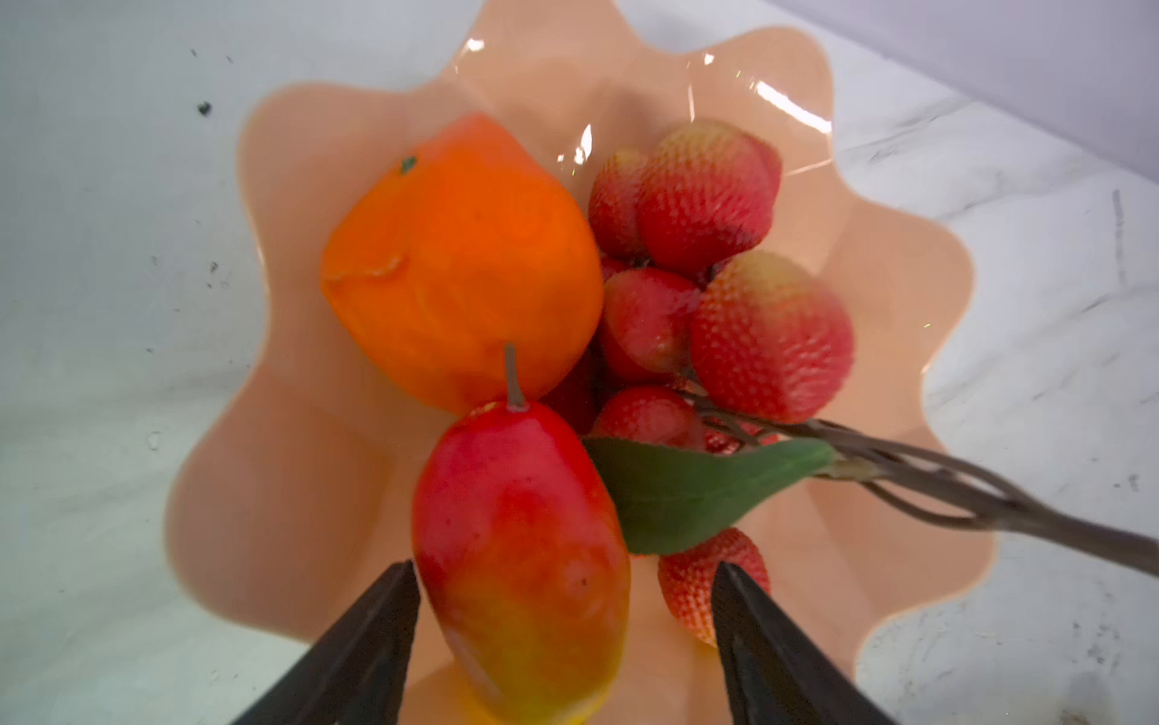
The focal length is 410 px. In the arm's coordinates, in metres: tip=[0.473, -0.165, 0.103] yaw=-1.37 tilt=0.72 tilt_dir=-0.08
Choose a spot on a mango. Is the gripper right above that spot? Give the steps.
Mango: pixel (521, 552)
Spot straight below the gripper: (567, 592)
Error right in the picture ≈ -0.013 m
Error up in the picture ≈ 0.011 m
Picture right, in the arm's axes = (cos(yaw), sin(yaw)) = (cos(-1.37), sin(-1.37)) = (0.199, -0.980)
Picture up, in the arm's axes = (-sin(yaw), cos(yaw)) = (0.980, 0.199)
Move = error right × picture right + error up × picture up = -0.013 × (0.199, -0.980) + 0.011 × (0.980, 0.199) = (0.008, 0.015) m
Goal = tip + move = (0.473, -0.165) + (0.008, 0.015) = (0.481, -0.150) m
Distance to move = √(0.008² + 0.015²) = 0.017 m
Lined up (within 0.02 m)? 0.017 < 0.02, so yes
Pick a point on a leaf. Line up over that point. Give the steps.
Leaf: pixel (689, 483)
Spot straight below the gripper: (567, 592)
Error right in the picture ≈ 0.028 m
Error up in the picture ≈ 0.022 m
Picture right, in the arm's axes = (cos(yaw), sin(yaw)) = (cos(-1.37), sin(-1.37)) = (0.199, -0.980)
Picture up, in the arm's axes = (-sin(yaw), cos(yaw)) = (0.980, 0.199)
Move = error right × picture right + error up × picture up = 0.028 × (0.199, -0.980) + 0.022 × (0.980, 0.199) = (0.027, -0.023) m
Goal = tip + move = (0.473, -0.165) + (0.027, -0.023) = (0.500, -0.188) m
Distance to move = √(0.027² + (-0.023)²) = 0.035 m
Already lined up (within 0.02 m)? 0.035 ≥ 0.02, so no
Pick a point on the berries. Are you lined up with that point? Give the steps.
Berries: pixel (767, 335)
Spot straight below the gripper: (567, 592)
Error right in the picture ≈ 0.038 m
Error up in the picture ≈ 0.051 m
Picture right, in the arm's axes = (cos(yaw), sin(yaw)) = (cos(-1.37), sin(-1.37)) = (0.199, -0.980)
Picture up, in the arm's axes = (-sin(yaw), cos(yaw)) = (0.980, 0.199)
Move = error right × picture right + error up × picture up = 0.038 × (0.199, -0.980) + 0.051 × (0.980, 0.199) = (0.058, -0.027) m
Goal = tip + move = (0.473, -0.165) + (0.058, -0.027) = (0.531, -0.192) m
Distance to move = √(0.058² + (-0.027)²) = 0.064 m
Lined up (within 0.02 m)? 0.064 ≥ 0.02, so no
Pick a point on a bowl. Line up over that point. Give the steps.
Bowl: pixel (262, 439)
Spot straight below the gripper: (567, 592)
Error right in the picture ≈ -0.075 m
Error up in the picture ≈ 0.033 m
Picture right, in the arm's axes = (cos(yaw), sin(yaw)) = (cos(-1.37), sin(-1.37)) = (0.199, -0.980)
Picture up, in the arm's axes = (-sin(yaw), cos(yaw)) = (0.980, 0.199)
Move = error right × picture right + error up × picture up = -0.075 × (0.199, -0.980) + 0.033 × (0.980, 0.199) = (0.017, 0.080) m
Goal = tip + move = (0.473, -0.165) + (0.017, 0.080) = (0.490, -0.085) m
Distance to move = √(0.017² + 0.080²) = 0.082 m
Already lined up (within 0.02 m)? 0.082 ≥ 0.02, so no
